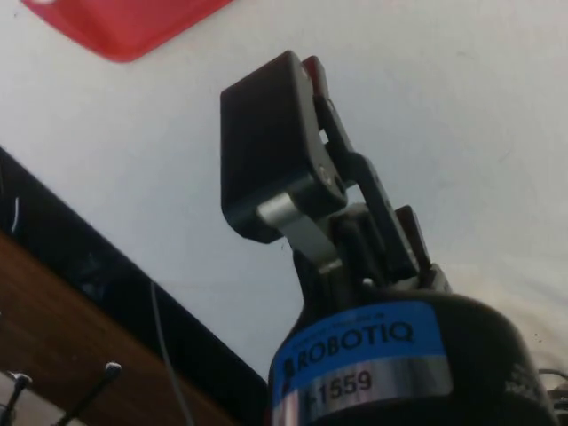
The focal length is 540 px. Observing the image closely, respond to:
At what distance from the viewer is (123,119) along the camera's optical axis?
2.035 feet

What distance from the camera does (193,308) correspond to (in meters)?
0.871

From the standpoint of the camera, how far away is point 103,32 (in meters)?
0.541

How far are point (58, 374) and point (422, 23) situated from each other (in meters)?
1.035

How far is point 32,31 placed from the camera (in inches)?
21.94

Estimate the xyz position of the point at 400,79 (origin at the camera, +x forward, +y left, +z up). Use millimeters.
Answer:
(540, -115, 143)

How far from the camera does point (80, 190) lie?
712 mm

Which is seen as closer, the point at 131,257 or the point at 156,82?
the point at 156,82

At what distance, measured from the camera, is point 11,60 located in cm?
58.6

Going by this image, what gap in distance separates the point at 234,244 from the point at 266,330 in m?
0.206

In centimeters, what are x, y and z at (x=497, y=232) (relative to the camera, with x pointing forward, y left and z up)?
(66.4, -25.9, -1.2)

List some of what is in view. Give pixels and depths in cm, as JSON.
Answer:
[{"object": "tray", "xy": [115, 22], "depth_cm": 53.4}]

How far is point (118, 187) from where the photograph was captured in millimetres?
700

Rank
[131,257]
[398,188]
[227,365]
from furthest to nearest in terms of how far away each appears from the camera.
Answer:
[227,365] > [131,257] > [398,188]

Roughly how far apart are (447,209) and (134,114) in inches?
15.07

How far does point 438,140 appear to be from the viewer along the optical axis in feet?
1.914

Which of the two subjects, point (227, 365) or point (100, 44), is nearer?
point (100, 44)

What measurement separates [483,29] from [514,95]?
7.9 centimetres
